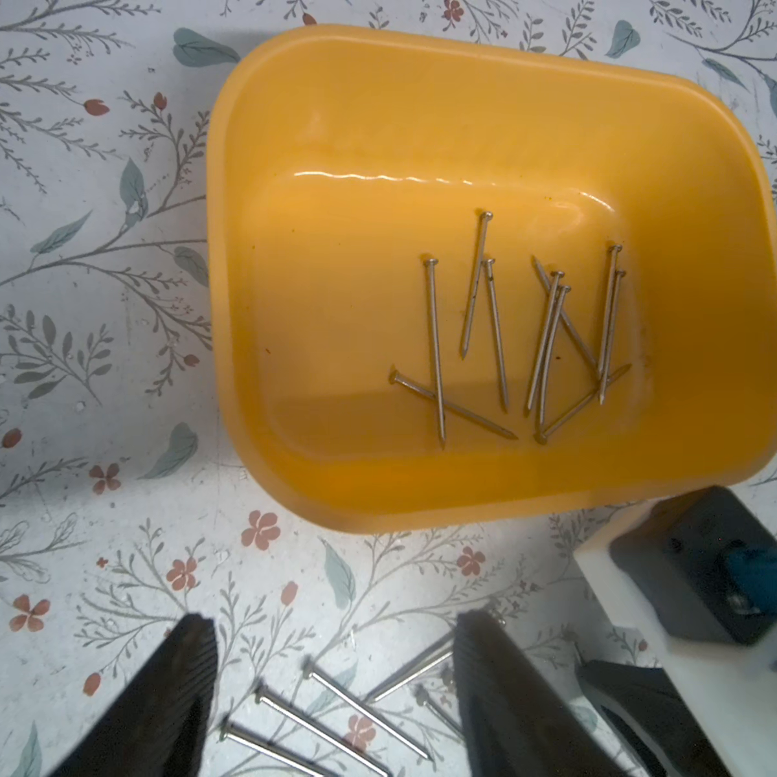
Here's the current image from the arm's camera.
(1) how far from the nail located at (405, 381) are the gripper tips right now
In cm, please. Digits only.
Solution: 13.3
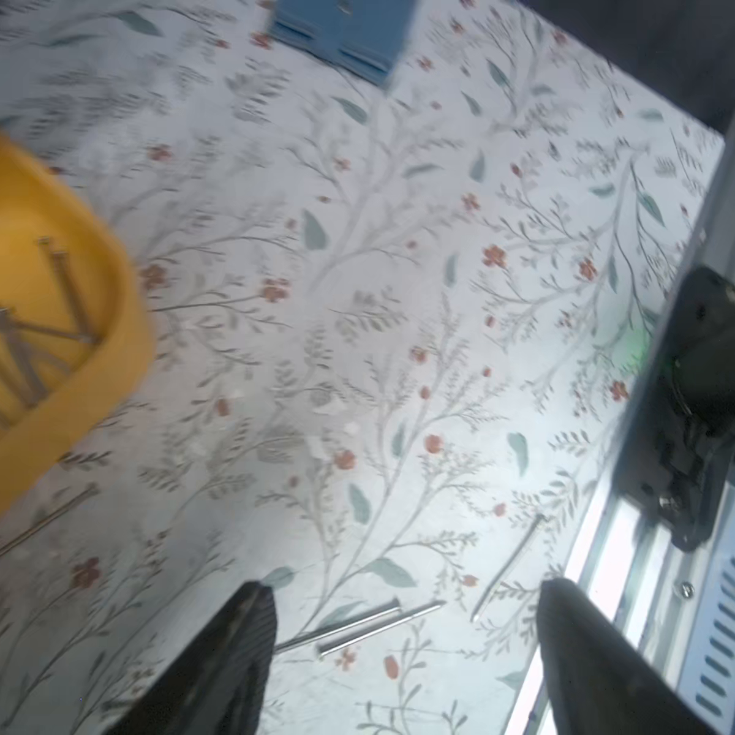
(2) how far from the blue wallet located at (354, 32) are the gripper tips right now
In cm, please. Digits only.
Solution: 38.1
